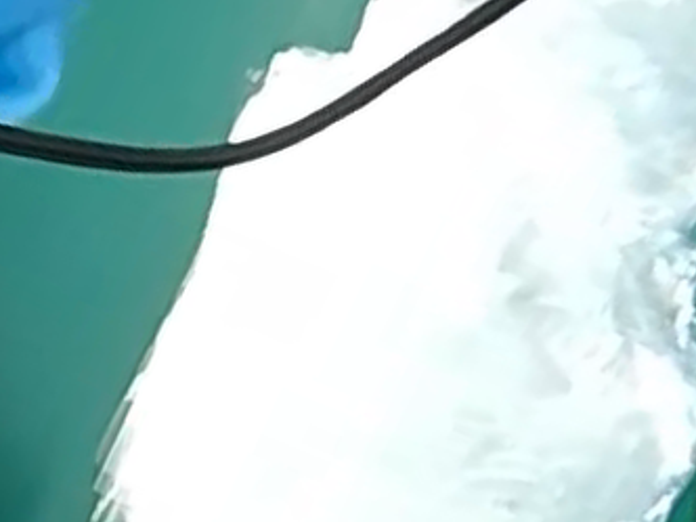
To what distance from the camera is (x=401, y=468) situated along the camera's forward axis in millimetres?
524

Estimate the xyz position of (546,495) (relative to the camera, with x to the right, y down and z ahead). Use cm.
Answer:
(7.0, 8.5, 52.8)

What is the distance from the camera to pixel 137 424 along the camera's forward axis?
518mm

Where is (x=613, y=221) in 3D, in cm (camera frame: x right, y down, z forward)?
(10.1, -1.4, 58.6)

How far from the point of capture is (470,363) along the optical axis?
0.545 meters

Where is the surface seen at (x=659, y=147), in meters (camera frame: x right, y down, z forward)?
(0.122, -0.044, 0.610)

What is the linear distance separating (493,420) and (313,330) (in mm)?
73

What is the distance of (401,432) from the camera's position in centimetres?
52.9

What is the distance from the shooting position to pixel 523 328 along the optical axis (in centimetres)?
55.7

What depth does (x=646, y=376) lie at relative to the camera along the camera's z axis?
0.554 metres

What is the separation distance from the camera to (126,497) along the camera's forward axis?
507 mm

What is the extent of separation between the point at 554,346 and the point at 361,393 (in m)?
0.077

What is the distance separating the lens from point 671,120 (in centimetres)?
61.5

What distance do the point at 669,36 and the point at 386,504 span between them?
0.239m

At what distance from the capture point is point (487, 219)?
22.41 inches
